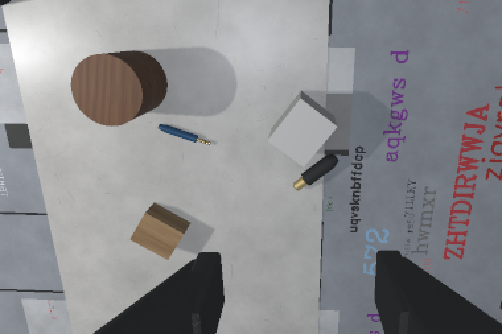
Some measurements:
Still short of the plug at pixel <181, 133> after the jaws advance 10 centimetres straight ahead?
yes
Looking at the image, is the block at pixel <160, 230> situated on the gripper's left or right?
left
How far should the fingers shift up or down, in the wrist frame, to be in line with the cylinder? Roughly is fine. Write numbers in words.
up by two centimetres
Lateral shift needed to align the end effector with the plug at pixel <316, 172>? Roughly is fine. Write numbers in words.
right by two centimetres
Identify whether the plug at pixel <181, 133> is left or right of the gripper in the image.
left
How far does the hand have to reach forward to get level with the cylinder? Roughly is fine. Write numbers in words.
twenty-one centimetres
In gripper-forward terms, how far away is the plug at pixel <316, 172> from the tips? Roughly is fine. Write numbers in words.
twenty-five centimetres
